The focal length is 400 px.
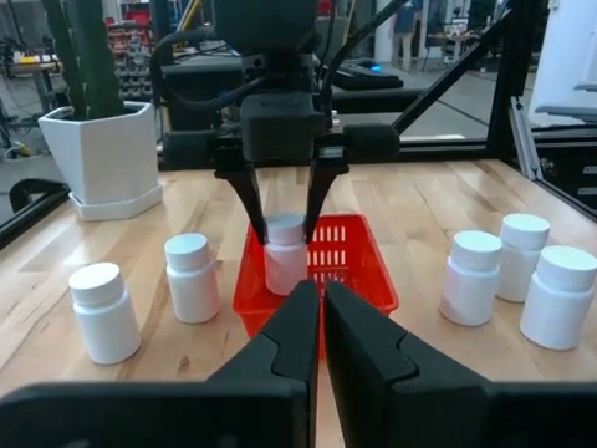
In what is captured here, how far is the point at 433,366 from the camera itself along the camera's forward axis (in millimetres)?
62

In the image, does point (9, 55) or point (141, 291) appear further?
point (9, 55)

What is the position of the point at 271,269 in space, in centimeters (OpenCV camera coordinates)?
(-2.0, 3.4, 30.4)

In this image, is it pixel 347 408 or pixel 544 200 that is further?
pixel 544 200

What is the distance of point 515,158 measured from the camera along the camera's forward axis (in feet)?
1.950

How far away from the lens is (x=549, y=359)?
0.267m

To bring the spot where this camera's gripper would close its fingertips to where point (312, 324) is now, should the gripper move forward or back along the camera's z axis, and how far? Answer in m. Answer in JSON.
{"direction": "back", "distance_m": 0.032}

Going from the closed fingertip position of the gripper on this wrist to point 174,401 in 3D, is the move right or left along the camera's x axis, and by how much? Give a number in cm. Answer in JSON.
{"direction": "left", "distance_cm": 1.7}

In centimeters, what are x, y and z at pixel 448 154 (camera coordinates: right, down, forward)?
(21.9, -10.1, 59.6)

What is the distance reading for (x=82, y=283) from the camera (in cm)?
25.4

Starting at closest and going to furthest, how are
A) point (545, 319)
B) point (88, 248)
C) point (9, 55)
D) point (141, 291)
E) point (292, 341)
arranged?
1. point (292, 341)
2. point (545, 319)
3. point (141, 291)
4. point (88, 248)
5. point (9, 55)

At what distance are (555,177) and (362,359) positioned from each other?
0.709m

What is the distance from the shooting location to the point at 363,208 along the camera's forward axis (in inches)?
18.20

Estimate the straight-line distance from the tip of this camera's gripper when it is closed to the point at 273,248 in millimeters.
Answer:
187

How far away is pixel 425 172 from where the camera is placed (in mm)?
535

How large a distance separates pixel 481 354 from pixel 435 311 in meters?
0.047

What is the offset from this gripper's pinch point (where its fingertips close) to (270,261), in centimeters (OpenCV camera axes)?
(-2.7, 0.8, 19.0)

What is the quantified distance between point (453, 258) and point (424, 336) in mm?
60

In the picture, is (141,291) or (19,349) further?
(141,291)

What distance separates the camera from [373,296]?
0.955 ft

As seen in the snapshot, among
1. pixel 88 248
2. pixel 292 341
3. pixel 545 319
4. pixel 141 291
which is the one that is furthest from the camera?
pixel 88 248

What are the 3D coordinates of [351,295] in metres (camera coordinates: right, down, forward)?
(0.012, 0.017, 0.095)

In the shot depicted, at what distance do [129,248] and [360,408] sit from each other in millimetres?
401

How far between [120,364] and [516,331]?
0.287 meters

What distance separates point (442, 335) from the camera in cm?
29.1

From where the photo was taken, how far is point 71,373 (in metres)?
0.281

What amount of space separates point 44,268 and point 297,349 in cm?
42.6
